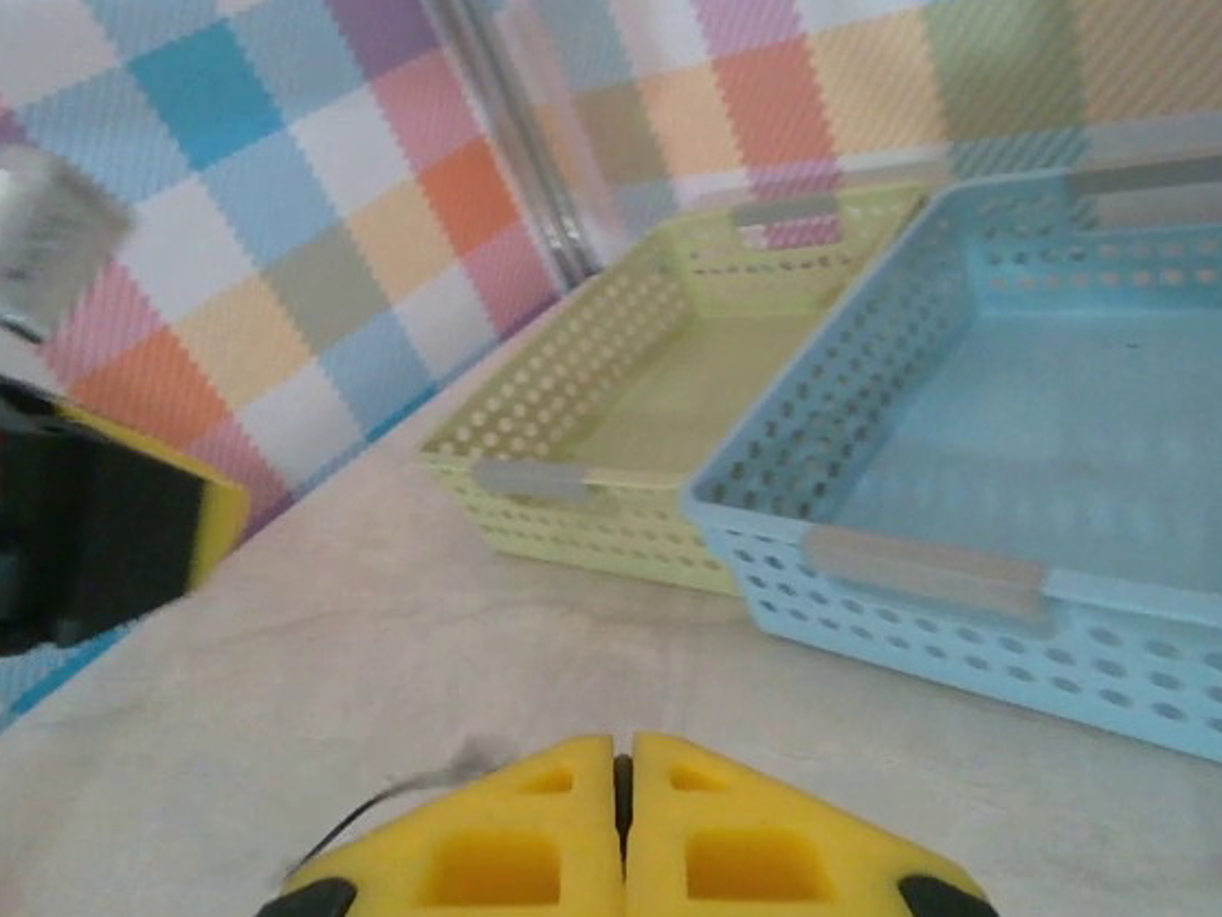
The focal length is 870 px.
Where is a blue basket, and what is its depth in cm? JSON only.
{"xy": [1027, 487], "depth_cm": 39.0}
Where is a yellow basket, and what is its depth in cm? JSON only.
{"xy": [667, 311], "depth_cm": 64.9}
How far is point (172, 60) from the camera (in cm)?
65.6
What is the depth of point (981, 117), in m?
0.54
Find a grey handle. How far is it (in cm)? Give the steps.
Position in the image: (930, 570)
Edge pixels: (807, 532), (1045, 602)
Size in the image = sqrt((1045 - 807)**2 + (602 - 532)**2) = 248 px
True size ~ 7.9 cm
Depth = focal length * true size / size in the image = 870 * 7.9 / 248 = 27.7 cm
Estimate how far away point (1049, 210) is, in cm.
46.0
